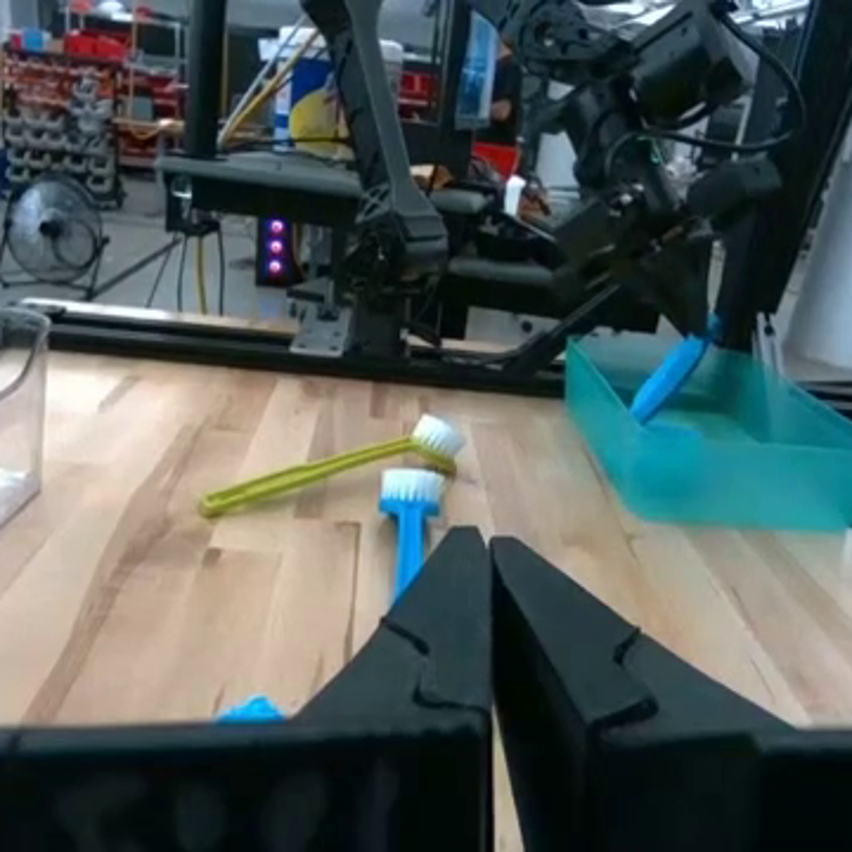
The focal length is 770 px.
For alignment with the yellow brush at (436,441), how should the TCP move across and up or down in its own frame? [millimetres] Left 4 mm, down 141 mm
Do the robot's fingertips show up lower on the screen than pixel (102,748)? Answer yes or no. No
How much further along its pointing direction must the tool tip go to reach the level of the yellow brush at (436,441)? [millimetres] Around 424 mm
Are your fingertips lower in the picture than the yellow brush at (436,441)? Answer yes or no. Yes
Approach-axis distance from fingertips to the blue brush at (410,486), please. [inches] Around 13.2 in
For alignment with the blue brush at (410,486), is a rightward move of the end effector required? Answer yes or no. No
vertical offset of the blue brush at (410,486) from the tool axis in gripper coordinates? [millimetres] Down 137 mm
